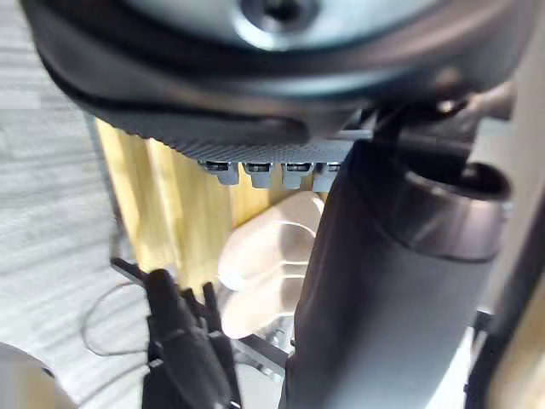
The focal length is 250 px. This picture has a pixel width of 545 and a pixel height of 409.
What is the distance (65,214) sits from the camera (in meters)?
0.664

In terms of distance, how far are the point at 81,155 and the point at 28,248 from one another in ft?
0.860

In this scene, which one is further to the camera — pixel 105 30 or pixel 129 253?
pixel 129 253

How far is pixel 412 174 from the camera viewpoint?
44mm

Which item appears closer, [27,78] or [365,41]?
[365,41]

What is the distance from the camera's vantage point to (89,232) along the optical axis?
0.715m

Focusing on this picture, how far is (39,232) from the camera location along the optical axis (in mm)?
634

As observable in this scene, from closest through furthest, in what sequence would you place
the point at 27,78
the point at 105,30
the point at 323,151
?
the point at 105,30, the point at 323,151, the point at 27,78

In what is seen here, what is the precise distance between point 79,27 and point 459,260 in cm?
7.3

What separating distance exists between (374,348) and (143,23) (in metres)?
0.071

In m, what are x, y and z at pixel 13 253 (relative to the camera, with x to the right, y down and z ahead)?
(-0.646, 0.085, 0.603)

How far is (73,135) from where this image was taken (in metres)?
0.635

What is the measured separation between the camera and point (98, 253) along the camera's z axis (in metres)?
0.741

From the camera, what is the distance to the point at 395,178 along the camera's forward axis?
0.148 ft

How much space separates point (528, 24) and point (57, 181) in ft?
2.786

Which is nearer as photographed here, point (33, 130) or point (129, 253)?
point (33, 130)

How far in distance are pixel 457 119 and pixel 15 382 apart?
311mm

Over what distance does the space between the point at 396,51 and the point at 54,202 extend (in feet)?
2.766

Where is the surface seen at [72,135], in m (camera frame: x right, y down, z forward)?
(-0.523, -0.208, 0.634)

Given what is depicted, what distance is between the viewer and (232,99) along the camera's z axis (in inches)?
1.93

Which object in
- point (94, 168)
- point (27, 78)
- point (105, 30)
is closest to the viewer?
point (105, 30)

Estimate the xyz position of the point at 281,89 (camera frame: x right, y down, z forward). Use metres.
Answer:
(0.000, -0.024, 0.047)

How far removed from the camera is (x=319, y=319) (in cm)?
5.9
